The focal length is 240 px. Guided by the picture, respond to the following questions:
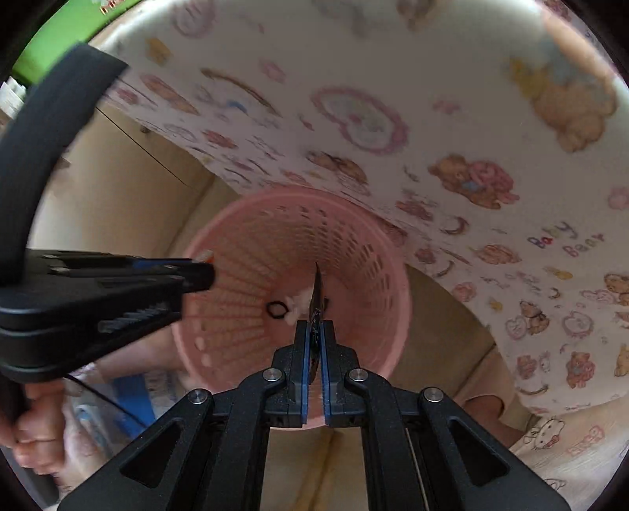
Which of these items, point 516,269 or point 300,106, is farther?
point 516,269

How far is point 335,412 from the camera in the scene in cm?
6.3

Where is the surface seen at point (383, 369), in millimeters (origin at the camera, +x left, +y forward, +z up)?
(-61, 190, -91)

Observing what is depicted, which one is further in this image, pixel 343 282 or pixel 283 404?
pixel 343 282

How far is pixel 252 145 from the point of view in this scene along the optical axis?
0.143 meters

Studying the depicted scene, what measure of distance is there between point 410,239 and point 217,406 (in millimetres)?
224

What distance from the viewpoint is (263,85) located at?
0.225 ft

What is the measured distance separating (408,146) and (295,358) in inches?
3.48

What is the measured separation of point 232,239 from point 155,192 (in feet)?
0.841

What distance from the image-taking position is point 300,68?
5.4 centimetres

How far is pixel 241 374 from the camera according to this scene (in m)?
0.266

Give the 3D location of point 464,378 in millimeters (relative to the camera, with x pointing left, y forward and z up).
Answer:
(-282, 352, -214)

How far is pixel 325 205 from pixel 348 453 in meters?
0.415

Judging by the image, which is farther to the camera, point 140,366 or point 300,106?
point 140,366

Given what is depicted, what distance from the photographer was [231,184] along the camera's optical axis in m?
0.298

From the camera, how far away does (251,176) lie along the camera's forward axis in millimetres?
241

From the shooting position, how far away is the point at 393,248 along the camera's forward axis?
0.698 ft
